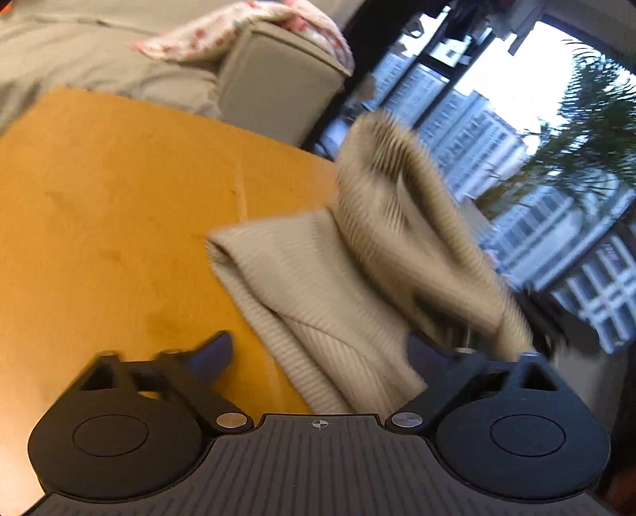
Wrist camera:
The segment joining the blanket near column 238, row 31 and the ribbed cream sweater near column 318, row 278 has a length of 719 mm.
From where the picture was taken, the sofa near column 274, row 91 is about 578 mm away.
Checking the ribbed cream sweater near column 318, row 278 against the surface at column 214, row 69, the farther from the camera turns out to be the surface at column 214, row 69.
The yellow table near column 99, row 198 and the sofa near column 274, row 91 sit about 524 mm from each other.
